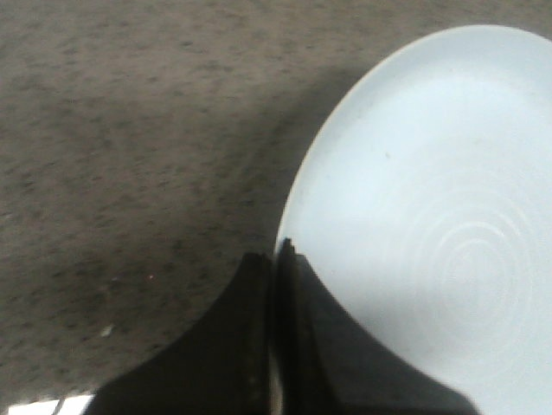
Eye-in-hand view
- is the spot at (x=227, y=372) closer than 40 millimetres to the camera
= No
- How much distance separates the camera from the spot at (x=3, y=113) in millimeters?
= 170
- How far from the camera would you say the spot at (x=218, y=352) is in millimeters?
= 72
- Say the depth of the spot at (x=165, y=29). Answer in millimeters.
= 194
- Give me the range from the camera to the spot at (x=103, y=79). Answer in millimeters.
= 182
- how far away is the spot at (x=165, y=29) from the spot at (x=218, y=352)
Answer in millimeters.
= 167
- Under 300 millimetres from the camera, the spot at (x=60, y=385)?
= Yes
